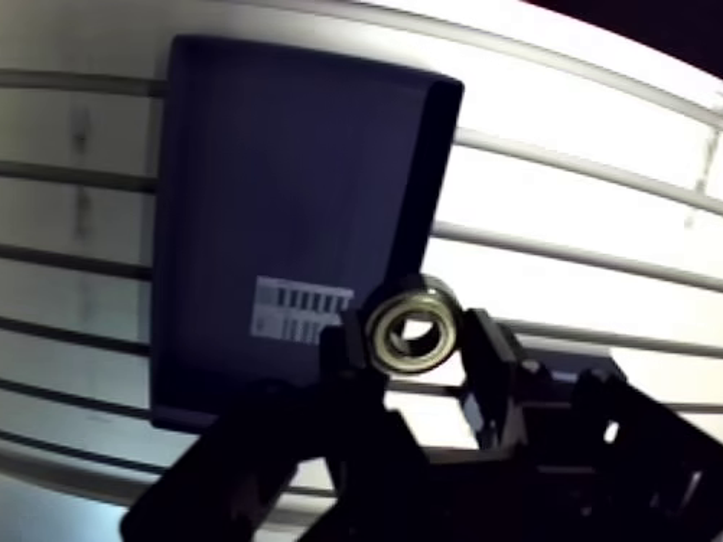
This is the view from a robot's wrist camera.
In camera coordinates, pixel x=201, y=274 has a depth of eleven inches.
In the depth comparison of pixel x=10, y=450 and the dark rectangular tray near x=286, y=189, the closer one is the dark rectangular tray near x=286, y=189.
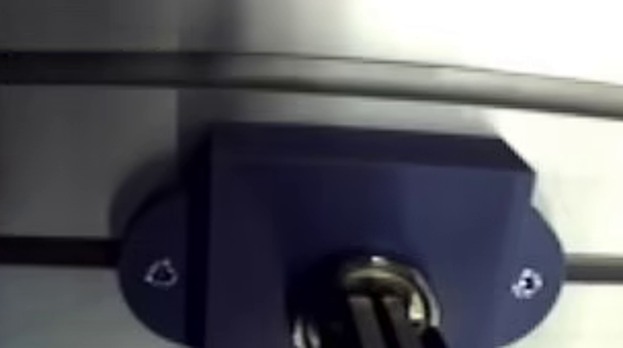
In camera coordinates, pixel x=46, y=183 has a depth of eight inches.
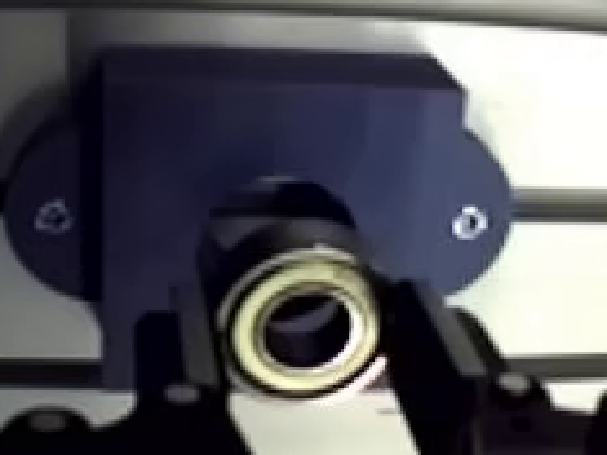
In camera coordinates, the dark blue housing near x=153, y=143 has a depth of eight inches.
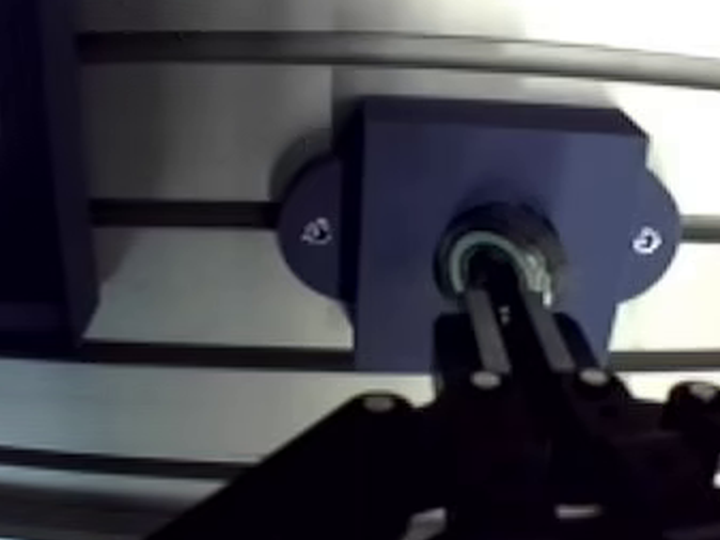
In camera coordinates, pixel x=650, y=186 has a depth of nine inches.
